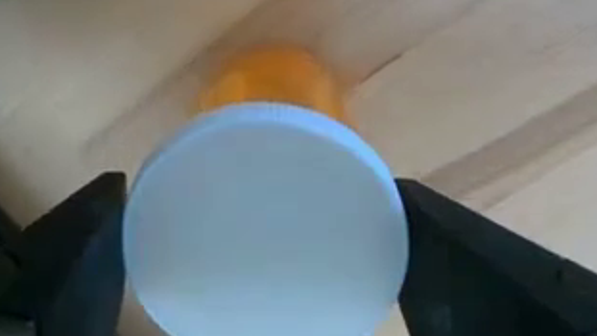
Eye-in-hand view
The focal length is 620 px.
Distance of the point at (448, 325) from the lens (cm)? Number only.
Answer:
8.8
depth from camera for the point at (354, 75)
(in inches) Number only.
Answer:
6.0
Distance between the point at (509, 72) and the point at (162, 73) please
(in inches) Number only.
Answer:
3.3
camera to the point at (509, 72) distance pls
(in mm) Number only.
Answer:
155
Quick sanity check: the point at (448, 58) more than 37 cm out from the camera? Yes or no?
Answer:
no
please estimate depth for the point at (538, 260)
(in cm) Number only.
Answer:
8.0
